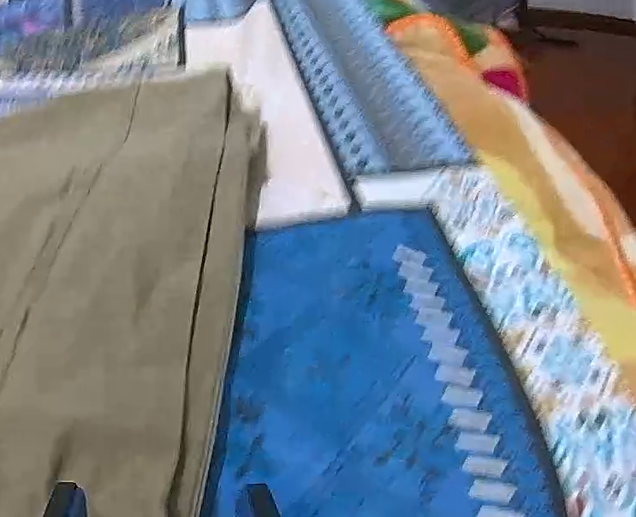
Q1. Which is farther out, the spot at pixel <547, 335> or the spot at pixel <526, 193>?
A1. The spot at pixel <526, 193>

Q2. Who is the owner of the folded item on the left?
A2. The photo cannot show who owns the folded item.

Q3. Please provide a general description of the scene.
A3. A folded khaki piece of clothing lies on a patterned textile with blue, white and floral sections. A brightly coloured fabric in orange, yellow and white runs along the right side, and a dark reddish-brown surface is visible beyond it. Two dark tips, likely those of the gripper, appear at the bottom edge.

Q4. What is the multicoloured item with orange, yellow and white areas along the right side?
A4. It appears to be a soft fabric, possibly a blanket.

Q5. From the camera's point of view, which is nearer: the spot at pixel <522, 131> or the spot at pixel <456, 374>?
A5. The spot at pixel <456, 374>

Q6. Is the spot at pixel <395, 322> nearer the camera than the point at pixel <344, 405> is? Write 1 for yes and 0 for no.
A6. 0

